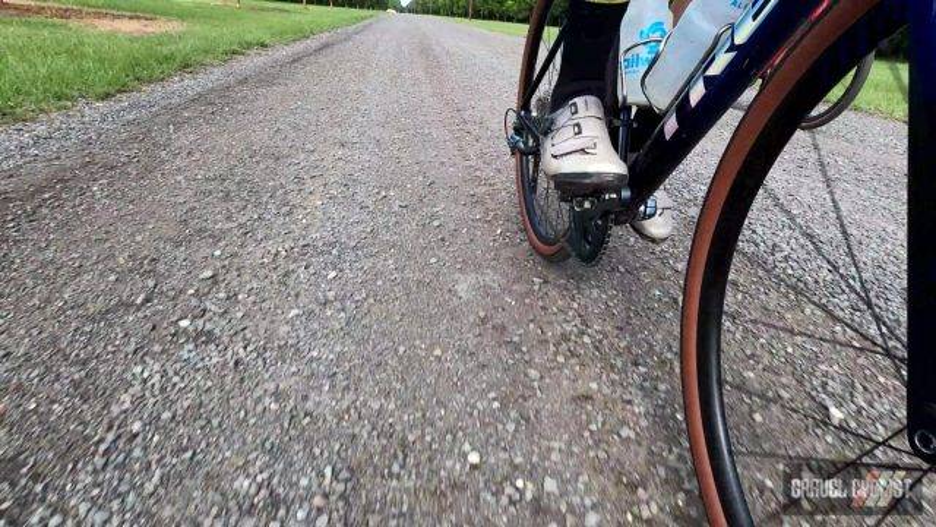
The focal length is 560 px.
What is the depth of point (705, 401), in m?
0.65
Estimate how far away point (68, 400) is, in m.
0.83
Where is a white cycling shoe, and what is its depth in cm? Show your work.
Position in the image: (581, 150)
Opposite edges: (569, 101), (593, 192)
Apparent size = sqrt((593 - 569)^2 + (192 - 101)^2) = 94 px
Physical size: about 16.0 cm
Depth = focal length * physical size / apparent size = 560 * 16.0 / 94 = 95.3 cm
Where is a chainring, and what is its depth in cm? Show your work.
Position in the image: (588, 234)
Opposite edges: (585, 211), (591, 264)
Apparent size = sqrt((591 - 585)^2 + (264 - 211)^2) = 53 px
Physical size: about 9.4 cm
Depth = focal length * physical size / apparent size = 560 * 9.4 / 53 = 99.3 cm
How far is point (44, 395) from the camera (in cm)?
83.6
